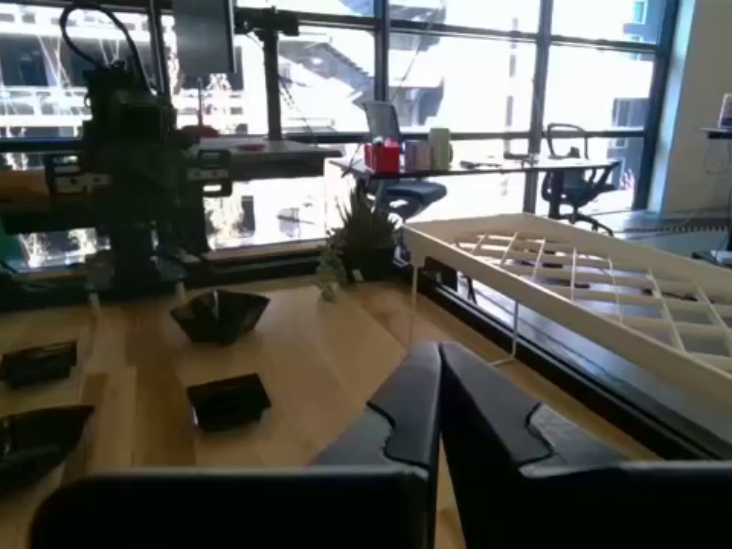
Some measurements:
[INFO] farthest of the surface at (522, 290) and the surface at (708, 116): The surface at (708, 116).
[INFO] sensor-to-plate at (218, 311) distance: 0.60 metres.
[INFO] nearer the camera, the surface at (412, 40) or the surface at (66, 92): The surface at (66, 92).
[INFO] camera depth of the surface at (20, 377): 0.49 metres.
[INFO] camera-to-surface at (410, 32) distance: 3.54 metres.
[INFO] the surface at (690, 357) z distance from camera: 0.19 metres.
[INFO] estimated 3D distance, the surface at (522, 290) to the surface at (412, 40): 3.70 metres.
